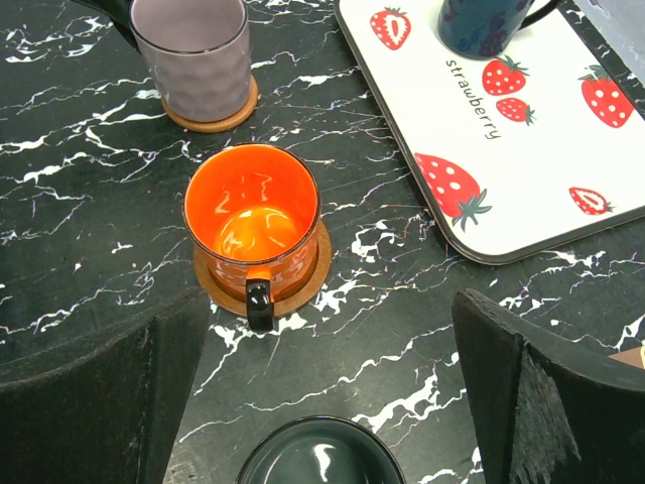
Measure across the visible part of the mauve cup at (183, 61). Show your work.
True size ≈ 8.0 cm
Endpoints: (146, 61), (250, 61)
Size in pixels = 250 - 146 = 104 px
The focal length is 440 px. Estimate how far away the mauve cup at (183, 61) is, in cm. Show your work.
Depth = focal length · true size / size in pixels = 440 · 8.0 / 104 = 33.8 cm
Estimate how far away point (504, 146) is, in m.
0.431
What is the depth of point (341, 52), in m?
0.463
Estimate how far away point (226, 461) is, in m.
0.299
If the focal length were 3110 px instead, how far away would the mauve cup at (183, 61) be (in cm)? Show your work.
Depth = focal length · true size / size in pixels = 3110 · 8.0 / 104 = 239.2 cm
